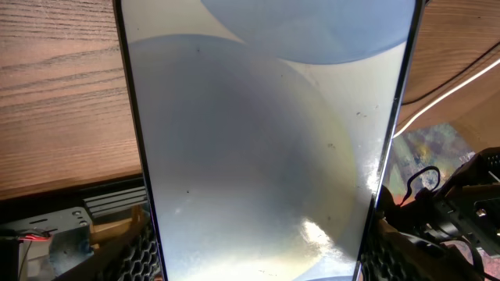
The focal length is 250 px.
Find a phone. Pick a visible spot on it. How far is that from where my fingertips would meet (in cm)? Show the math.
Where the fingertips would meet: pixel (248, 231), depth ≈ 9.5 cm
Phone: pixel (266, 79), depth ≈ 7.2 cm
Ahead = object depth − fingertip depth = 7.2 − 9.5 = -2.3 cm
Right of the fingertips ≈ 0.5 cm
Down from the fingertips ≈ -5.1 cm
Distance = √(ahead² + right² + down²) = √((-2.3)² + 0.5² + (-5.1)²) = 5.6 cm
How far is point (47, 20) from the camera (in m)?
0.146
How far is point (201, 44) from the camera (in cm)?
6.8
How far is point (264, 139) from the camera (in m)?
0.079
